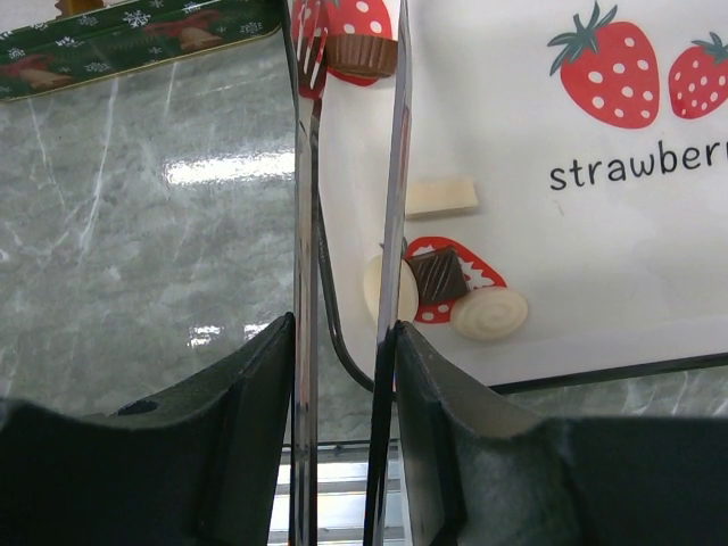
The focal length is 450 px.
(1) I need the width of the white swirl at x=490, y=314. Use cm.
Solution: 2.8 centimetres
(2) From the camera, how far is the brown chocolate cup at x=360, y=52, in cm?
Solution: 20.9 centimetres
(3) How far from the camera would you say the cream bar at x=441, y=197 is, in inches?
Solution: 8.4 inches
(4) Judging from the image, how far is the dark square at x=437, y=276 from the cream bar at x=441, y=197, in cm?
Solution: 3.9 centimetres
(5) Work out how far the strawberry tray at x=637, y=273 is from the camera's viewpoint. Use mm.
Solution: 230 millimetres
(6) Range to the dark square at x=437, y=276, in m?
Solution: 0.222 metres
